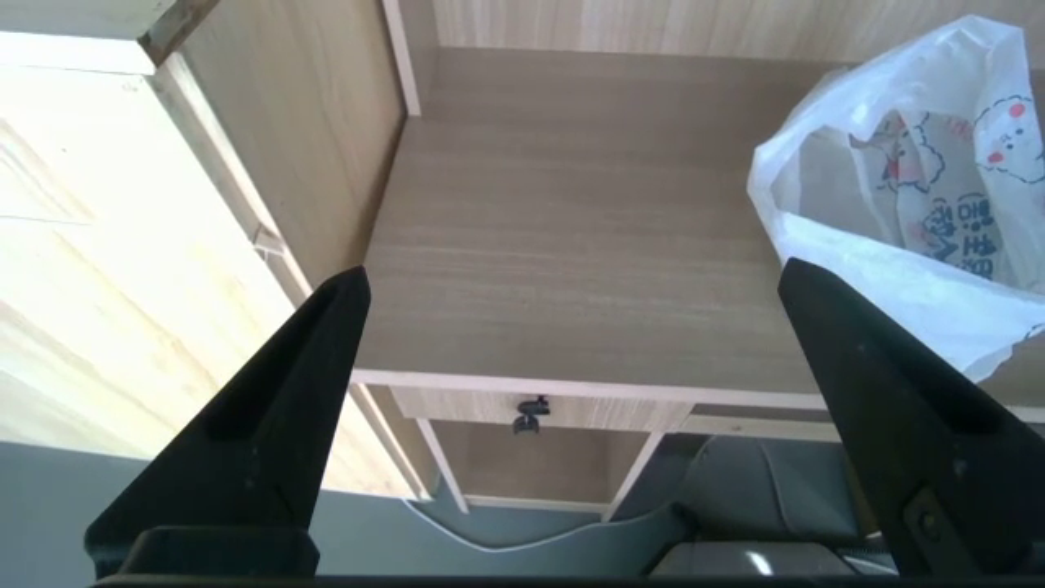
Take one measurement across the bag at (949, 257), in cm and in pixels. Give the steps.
True span: about 27.3 cm
Opposite edges: (864, 64), (998, 367)
Span in the image = sqrt((998 - 864)^2 + (367 - 64)^2) = 331 px
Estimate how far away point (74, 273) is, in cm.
45.6
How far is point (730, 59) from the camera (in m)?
0.701
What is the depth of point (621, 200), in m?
0.561
